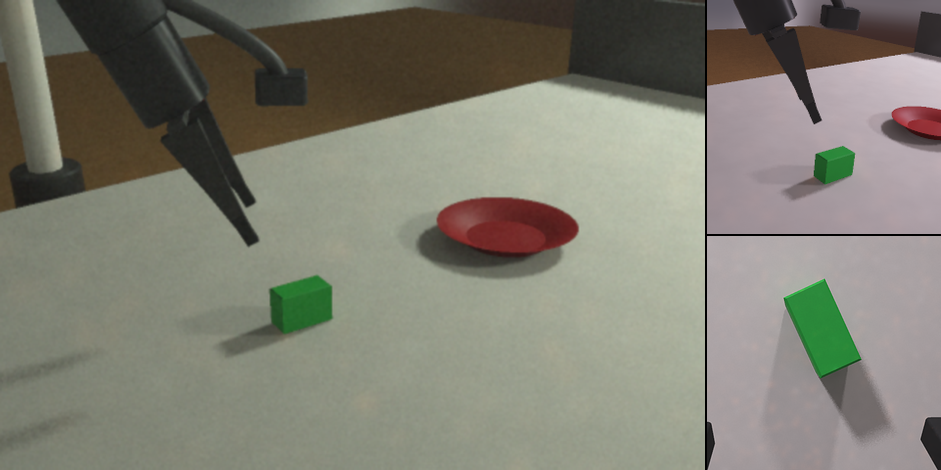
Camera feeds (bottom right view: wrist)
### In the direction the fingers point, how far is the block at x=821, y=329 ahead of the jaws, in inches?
2.8 inches

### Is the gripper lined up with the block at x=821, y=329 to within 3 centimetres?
Yes

